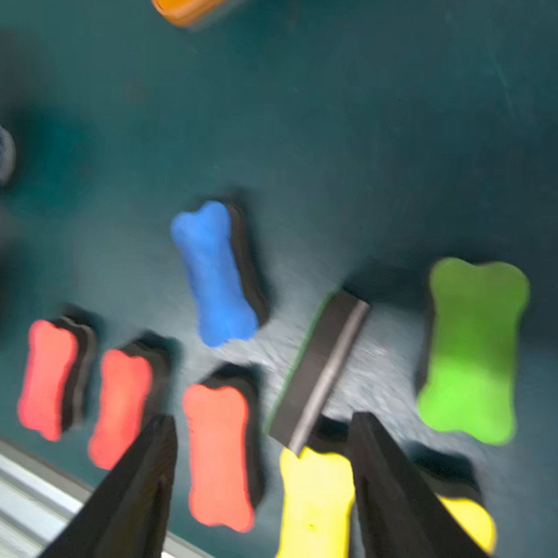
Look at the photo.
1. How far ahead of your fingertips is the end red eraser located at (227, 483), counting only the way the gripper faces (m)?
0.051
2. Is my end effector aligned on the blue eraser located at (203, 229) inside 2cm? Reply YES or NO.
NO
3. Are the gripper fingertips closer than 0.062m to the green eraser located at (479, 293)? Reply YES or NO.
NO
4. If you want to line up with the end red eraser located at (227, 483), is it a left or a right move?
left
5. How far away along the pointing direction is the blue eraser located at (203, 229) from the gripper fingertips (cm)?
10.9
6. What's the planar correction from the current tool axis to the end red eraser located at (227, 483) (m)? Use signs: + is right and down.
-0.017, 0.104
